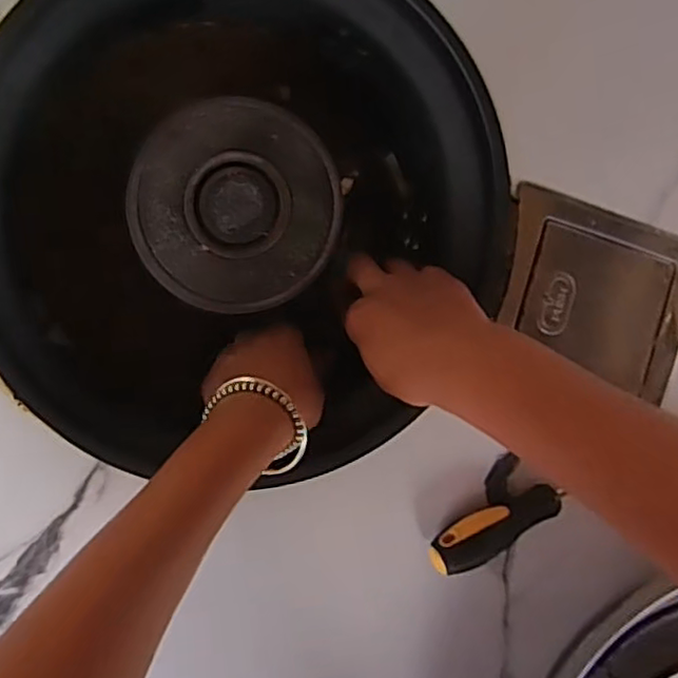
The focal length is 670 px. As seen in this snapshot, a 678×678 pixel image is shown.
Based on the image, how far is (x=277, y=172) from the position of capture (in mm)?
406

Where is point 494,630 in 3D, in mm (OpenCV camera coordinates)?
(94, 180, 456)

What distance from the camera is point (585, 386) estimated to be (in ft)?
1.027

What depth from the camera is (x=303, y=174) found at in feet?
1.344

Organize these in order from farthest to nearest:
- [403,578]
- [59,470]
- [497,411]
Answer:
[403,578] → [59,470] → [497,411]

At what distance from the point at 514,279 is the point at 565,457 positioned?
0.150 metres

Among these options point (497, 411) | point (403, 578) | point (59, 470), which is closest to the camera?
point (497, 411)

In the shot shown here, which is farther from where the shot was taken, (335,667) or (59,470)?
(335,667)

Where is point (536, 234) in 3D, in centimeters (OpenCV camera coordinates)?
(12.1, -6.7, 43.3)

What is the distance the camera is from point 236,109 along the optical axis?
395 mm

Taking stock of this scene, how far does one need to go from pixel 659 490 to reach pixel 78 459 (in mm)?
287

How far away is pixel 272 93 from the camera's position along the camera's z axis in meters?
0.486

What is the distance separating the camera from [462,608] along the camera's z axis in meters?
0.448

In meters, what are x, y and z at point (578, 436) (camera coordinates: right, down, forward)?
(0.101, 0.040, 0.309)

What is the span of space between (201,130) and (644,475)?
28.9cm

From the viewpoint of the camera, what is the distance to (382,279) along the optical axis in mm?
428

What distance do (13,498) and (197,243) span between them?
180 millimetres

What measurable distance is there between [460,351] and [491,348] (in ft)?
0.051

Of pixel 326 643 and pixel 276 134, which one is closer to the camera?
pixel 276 134

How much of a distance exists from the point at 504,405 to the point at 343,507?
0.518 ft

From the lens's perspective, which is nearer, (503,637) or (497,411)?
(497,411)

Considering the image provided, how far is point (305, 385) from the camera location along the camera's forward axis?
0.414 m

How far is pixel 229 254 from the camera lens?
1.329ft
